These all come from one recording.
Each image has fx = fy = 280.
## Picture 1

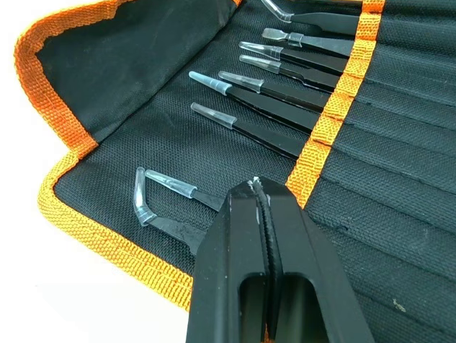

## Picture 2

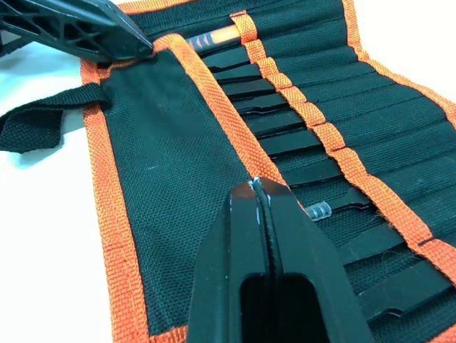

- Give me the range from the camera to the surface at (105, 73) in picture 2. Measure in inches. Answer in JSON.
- {"estimate_in": 6.0}
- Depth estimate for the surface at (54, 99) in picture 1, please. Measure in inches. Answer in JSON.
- {"estimate_in": 4.4}
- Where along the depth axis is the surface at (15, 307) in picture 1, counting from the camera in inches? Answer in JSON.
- {"estimate_in": 3.7}
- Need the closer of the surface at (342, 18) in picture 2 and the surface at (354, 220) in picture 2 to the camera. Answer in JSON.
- {"estimate": "surface at (354, 220) in picture 2"}
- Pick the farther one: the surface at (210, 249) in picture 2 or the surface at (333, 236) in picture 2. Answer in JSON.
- {"estimate": "surface at (333, 236) in picture 2"}
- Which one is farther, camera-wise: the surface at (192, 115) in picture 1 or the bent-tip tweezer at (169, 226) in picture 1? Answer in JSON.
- {"estimate": "surface at (192, 115) in picture 1"}
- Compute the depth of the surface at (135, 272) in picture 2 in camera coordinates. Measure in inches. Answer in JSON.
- {"estimate_in": 3.6}
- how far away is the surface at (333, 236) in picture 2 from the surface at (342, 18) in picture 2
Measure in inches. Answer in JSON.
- {"estimate_in": 5.8}
